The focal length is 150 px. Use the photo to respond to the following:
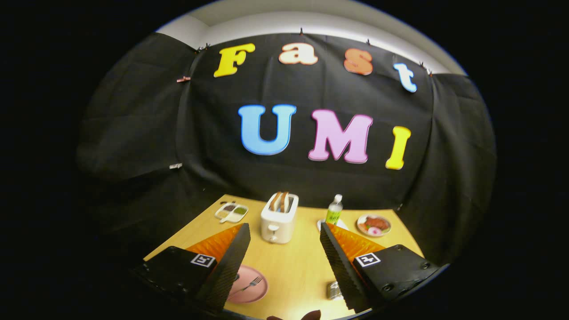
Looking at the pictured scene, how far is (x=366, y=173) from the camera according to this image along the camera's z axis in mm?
832

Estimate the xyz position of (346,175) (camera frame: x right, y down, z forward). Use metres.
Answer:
(0.363, 0.067, 0.849)

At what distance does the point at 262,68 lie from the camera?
69.4cm

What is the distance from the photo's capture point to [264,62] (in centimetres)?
67.8

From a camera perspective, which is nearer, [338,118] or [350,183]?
[338,118]

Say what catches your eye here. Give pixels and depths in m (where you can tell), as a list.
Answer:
- pink plate (256, 291)
- table (289, 266): 0.410 m
- wire cutlery holder (334, 290)

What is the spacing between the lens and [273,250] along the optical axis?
50.0cm

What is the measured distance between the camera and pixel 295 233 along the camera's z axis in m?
0.63

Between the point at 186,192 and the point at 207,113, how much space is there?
2.372ft

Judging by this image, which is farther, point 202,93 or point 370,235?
point 202,93

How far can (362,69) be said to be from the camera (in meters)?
0.64

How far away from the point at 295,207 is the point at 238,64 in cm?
103.4

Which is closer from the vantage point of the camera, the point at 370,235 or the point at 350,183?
the point at 370,235

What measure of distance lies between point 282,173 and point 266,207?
33.7 centimetres

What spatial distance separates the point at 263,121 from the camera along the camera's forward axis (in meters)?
0.80

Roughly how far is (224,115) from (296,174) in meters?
0.62

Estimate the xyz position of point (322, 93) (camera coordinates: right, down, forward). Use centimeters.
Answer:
(19.9, -47.6, 72.0)

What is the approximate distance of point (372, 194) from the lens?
0.87m
